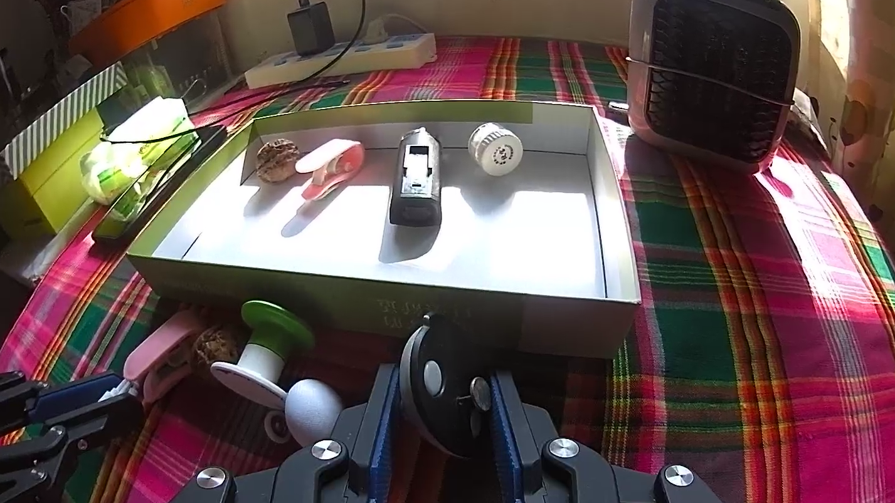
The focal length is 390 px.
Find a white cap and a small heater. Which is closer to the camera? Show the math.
White cap: pixel (496, 148), depth ≈ 20.1 cm
Small heater: pixel (715, 46), depth ≈ 15.2 cm
Depths: 15.2 < 20.1
Closer to the camera: small heater
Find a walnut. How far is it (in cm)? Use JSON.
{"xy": [276, 159], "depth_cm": 22.5}
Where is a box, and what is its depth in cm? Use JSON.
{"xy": [527, 258], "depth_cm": 17.3}
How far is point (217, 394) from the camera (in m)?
0.144
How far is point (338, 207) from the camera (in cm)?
21.5
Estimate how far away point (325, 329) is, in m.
0.159
